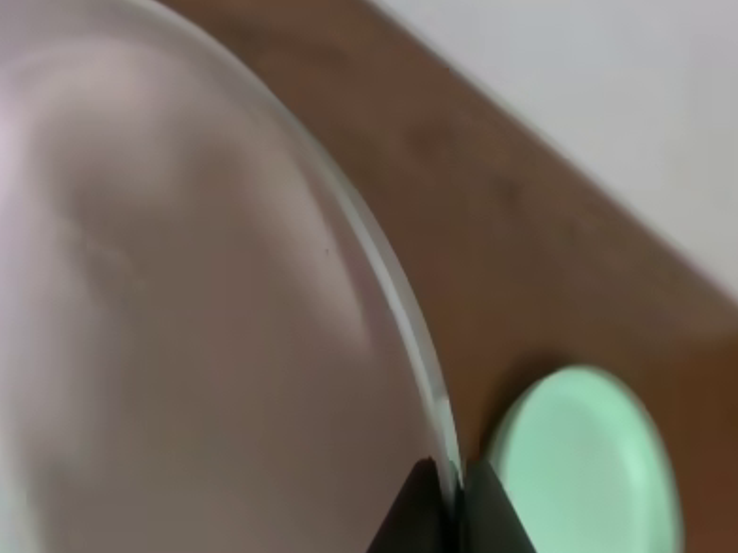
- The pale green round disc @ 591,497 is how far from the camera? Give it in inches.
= 15.7
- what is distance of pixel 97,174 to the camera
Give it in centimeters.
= 12.2
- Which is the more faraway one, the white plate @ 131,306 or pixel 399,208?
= pixel 399,208
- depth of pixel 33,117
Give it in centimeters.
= 12.5
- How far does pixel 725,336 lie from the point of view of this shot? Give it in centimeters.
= 62.6
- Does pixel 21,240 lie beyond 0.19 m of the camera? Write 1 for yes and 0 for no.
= 0
